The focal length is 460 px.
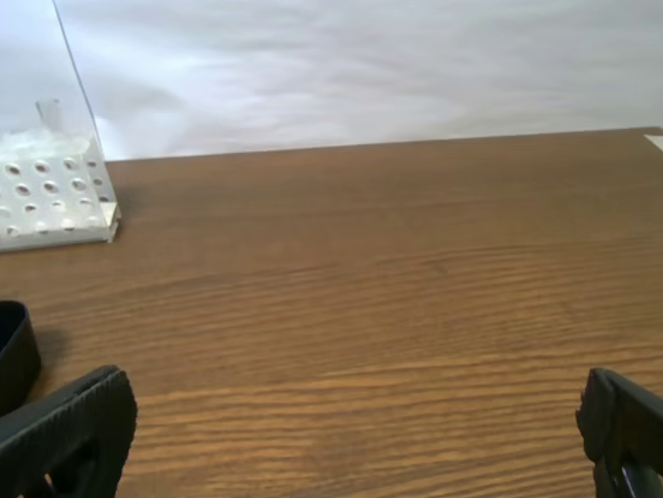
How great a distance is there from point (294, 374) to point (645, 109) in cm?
65.2

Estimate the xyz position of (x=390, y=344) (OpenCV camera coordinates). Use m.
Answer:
(0.042, 0.067, 0.322)

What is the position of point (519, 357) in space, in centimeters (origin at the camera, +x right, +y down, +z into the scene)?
(12.9, 7.4, 30.8)

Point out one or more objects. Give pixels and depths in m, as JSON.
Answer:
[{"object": "rack", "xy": [3, 200], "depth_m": 0.409}, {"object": "white wall", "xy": [399, 65], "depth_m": 0.572}]

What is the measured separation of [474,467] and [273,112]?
47.5 centimetres

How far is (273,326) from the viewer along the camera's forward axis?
0.342 m

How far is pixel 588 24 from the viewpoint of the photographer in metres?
0.566

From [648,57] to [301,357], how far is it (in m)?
0.627

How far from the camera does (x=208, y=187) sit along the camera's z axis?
528 millimetres

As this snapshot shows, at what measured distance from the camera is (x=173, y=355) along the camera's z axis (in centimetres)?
32.2

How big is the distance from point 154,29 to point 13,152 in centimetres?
21.5

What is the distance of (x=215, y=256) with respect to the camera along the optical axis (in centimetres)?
41.8

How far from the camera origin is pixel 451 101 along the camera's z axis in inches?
23.81

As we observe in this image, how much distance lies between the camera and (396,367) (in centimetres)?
30.5

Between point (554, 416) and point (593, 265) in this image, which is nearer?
point (554, 416)

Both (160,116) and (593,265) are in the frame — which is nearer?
(593,265)

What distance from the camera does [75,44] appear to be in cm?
52.2

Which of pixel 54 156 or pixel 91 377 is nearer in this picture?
pixel 91 377
